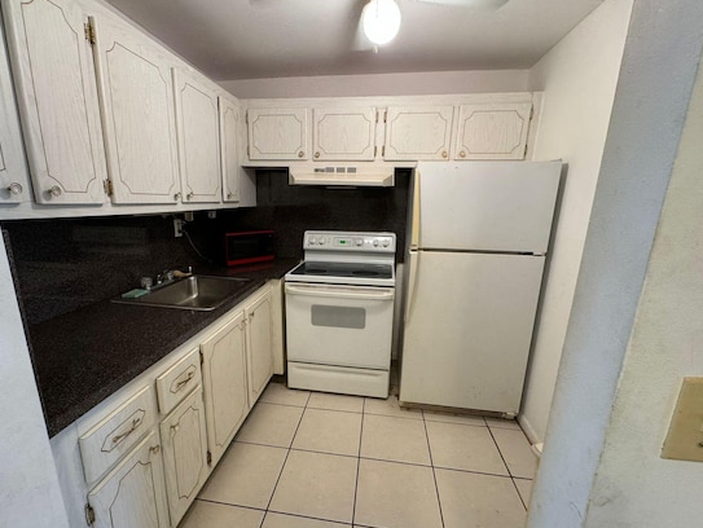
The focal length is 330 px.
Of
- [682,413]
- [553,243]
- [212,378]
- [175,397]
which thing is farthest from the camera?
[553,243]

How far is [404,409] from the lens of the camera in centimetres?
231

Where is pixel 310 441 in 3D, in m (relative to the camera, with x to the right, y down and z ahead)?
(-0.26, 1.08, 1.93)

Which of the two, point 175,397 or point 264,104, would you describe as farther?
point 264,104

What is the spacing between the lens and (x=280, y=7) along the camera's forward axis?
1697 millimetres

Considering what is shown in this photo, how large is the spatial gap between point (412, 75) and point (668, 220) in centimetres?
257

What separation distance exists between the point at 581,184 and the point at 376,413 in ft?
5.92

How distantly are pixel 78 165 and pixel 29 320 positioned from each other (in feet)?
2.22

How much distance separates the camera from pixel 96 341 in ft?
3.75

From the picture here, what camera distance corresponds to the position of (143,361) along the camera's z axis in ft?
3.37

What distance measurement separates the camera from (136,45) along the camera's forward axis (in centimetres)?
138

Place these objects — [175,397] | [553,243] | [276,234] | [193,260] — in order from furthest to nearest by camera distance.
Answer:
[276,234] > [193,260] > [553,243] > [175,397]

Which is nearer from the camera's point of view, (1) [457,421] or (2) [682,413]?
(2) [682,413]

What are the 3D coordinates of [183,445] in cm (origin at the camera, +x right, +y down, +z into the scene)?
(-69, 75, 128)

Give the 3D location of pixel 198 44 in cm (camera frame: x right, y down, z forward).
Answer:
(-96, -135, 208)

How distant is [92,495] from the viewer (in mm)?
853

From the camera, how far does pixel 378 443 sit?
1963 mm

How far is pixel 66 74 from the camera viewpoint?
42.2 inches

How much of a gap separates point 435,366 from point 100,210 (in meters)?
2.03

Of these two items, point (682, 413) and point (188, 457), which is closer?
point (682, 413)

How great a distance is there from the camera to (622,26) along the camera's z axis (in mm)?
1577

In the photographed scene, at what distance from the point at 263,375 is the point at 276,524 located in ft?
3.11

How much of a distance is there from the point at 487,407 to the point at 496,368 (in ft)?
0.94
